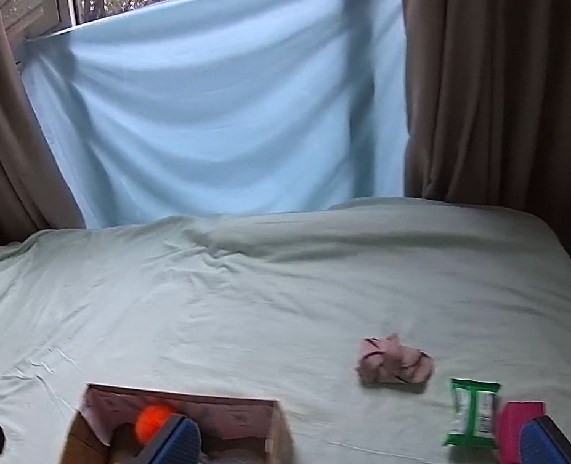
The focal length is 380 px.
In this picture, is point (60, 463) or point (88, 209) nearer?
point (60, 463)

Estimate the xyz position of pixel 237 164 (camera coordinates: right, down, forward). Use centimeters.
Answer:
(-15.0, -20.8, 114.6)

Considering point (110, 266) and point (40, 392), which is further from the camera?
point (110, 266)

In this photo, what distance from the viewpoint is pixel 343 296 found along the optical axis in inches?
26.63

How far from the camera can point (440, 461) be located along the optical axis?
39.2cm

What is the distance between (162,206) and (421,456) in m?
1.123

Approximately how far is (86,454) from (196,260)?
488 millimetres

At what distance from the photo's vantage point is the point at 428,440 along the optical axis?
421mm

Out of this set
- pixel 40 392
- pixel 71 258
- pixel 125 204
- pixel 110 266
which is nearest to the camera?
pixel 40 392

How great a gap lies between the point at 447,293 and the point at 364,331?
0.175 m

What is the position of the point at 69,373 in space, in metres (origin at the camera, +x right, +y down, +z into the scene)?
(-0.449, 0.250, 0.634)

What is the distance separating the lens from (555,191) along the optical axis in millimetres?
803

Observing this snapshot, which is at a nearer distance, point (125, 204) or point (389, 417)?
point (389, 417)

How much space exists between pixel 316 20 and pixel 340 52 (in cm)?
11.1

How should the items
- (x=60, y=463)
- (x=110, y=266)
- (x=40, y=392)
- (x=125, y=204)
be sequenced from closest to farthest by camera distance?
(x=60, y=463)
(x=40, y=392)
(x=110, y=266)
(x=125, y=204)

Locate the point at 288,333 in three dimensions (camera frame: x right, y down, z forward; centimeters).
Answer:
(0.4, 17.1, 63.0)

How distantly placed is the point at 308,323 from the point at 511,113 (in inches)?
26.12

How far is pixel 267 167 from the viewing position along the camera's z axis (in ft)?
3.732

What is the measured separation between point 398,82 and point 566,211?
56.7 centimetres

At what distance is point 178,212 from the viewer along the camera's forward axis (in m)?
1.272

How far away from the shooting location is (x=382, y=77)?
937 mm

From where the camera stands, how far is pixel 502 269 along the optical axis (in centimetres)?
64.4

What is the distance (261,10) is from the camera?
0.888 meters
